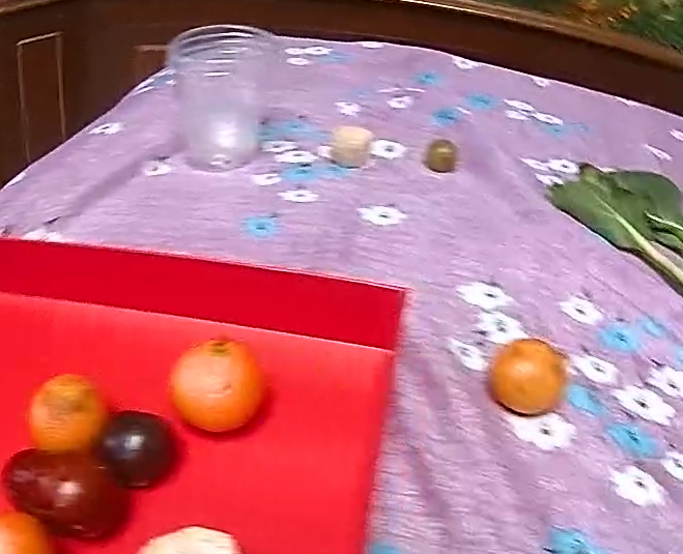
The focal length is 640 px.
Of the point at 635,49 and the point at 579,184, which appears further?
the point at 635,49

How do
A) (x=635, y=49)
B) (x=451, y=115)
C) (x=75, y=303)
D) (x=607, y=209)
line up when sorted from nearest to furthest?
(x=75, y=303), (x=607, y=209), (x=451, y=115), (x=635, y=49)

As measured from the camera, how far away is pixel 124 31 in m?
1.331

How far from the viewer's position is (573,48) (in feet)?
4.042

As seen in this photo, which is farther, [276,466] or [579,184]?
[579,184]

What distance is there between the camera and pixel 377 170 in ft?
1.462

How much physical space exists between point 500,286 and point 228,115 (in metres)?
0.214

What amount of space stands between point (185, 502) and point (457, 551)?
3.88 inches

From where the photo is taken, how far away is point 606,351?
0.982 feet

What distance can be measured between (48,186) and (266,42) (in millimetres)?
170

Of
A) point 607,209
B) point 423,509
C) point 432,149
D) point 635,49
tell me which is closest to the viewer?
point 423,509

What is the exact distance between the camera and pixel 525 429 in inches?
9.94

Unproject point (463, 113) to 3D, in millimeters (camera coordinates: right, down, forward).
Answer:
(103, -150, 557)

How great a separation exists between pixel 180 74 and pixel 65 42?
1.162m

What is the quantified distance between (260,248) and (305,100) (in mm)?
237

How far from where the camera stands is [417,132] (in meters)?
0.510

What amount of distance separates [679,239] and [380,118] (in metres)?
0.257

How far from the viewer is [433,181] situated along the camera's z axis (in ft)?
1.432

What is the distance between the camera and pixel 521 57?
1.264m

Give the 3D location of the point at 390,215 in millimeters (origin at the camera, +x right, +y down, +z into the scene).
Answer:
(29, -38, 392)

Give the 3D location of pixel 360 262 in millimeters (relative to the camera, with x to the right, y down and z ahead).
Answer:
(10, -8, 344)

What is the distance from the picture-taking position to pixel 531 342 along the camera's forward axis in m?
0.258
